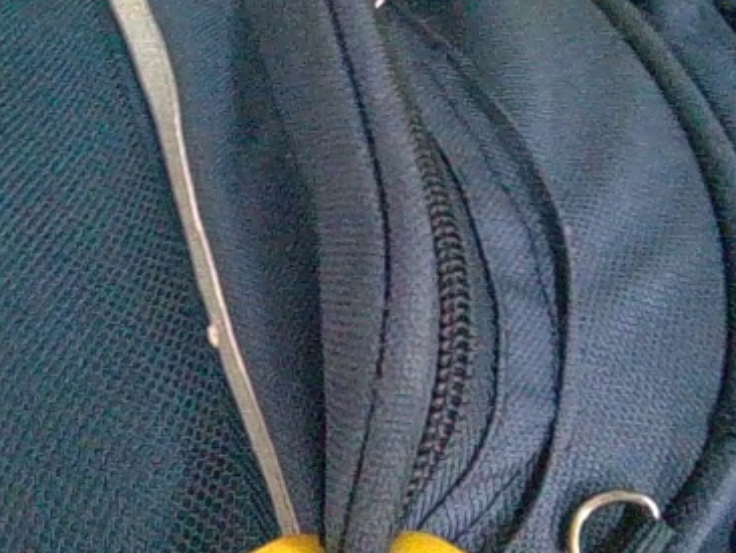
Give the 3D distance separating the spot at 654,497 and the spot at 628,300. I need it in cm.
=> 2.9 cm.
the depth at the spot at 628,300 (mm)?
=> 120 mm.
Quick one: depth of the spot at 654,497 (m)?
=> 0.114 m.
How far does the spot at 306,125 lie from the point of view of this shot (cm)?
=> 10.9 cm.
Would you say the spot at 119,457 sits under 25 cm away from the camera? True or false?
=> True.
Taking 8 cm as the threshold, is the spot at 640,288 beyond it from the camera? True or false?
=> True.
